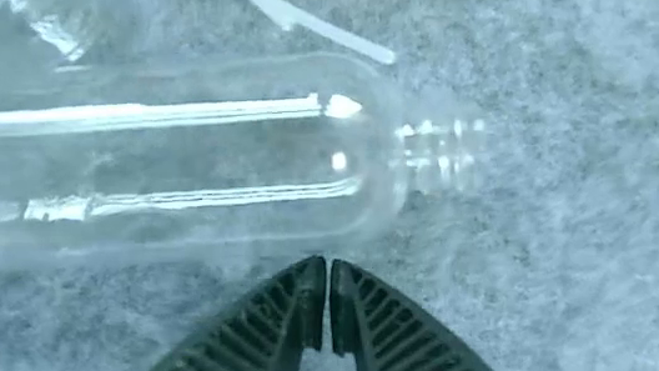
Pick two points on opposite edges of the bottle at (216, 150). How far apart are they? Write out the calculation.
Actual size ≈ 4.6 cm
Opposite edges: (215, 60), (219, 242)
Apparent size = sqrt((219 - 215)^2 + (242 - 60)^2) = 182 px
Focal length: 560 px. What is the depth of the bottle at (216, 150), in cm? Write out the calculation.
Distance = focal length * actual size / apparent size = 560 * 4.6 / 182 = 14.2 cm
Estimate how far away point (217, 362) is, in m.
0.10
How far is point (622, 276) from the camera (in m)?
0.13
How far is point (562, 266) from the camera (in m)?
0.13
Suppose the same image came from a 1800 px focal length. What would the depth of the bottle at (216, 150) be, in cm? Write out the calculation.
Distance = focal length * actual size / apparent size = 1800 * 4.6 / 182 = 45.5 cm
